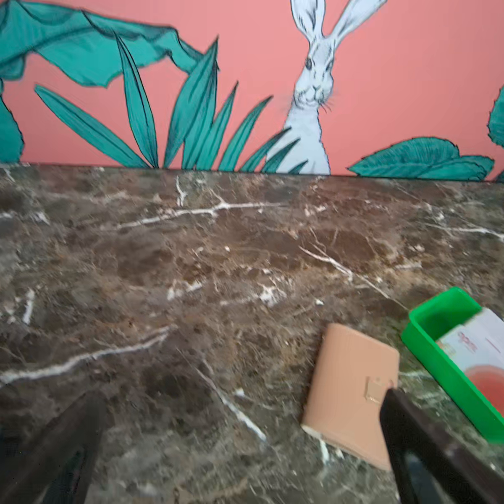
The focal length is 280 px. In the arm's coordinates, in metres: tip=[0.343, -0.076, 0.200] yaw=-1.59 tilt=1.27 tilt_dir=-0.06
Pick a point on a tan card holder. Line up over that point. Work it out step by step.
Tan card holder: pixel (357, 363)
Spot straight below the gripper: (210, 490)
Error right in the image ≈ 0.136 m
Error up in the image ≈ 0.089 m
Image right, in the arm's axes = (cos(yaw), sin(yaw)) = (cos(-1.59), sin(-1.59)) = (-0.019, -1.000)
Image up, in the arm's axes = (-sin(yaw), cos(yaw)) = (1.000, -0.019)
Move = error right * image right + error up * image up = 0.136 * (-0.019, -1.000) + 0.089 * (1.000, -0.019) = (0.086, -0.138) m
Target = tip + move = (0.343, -0.076) + (0.086, -0.138) = (0.429, -0.214) m
Distance to move = sqrt(0.086^2 + (-0.138)^2) = 0.163 m
Lined up before moving (within 0.02 m)? 0.163 >= 0.02, so no
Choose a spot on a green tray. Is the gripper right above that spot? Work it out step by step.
Green tray: pixel (450, 308)
Spot straight below the gripper: (210, 490)
Error right in the image ≈ 0.278 m
Error up in the image ≈ 0.161 m
Image right, in the arm's axes = (cos(yaw), sin(yaw)) = (cos(-1.59), sin(-1.59)) = (-0.019, -1.000)
Image up, in the arm's axes = (-sin(yaw), cos(yaw)) = (1.000, -0.019)
Move = error right * image right + error up * image up = 0.278 * (-0.019, -1.000) + 0.161 * (1.000, -0.019) = (0.156, -0.281) m
Target = tip + move = (0.343, -0.076) + (0.156, -0.281) = (0.499, -0.357) m
Distance to move = sqrt(0.156^2 + (-0.281)^2) = 0.321 m
Lined up (within 0.02 m)? 0.321 >= 0.02, so no
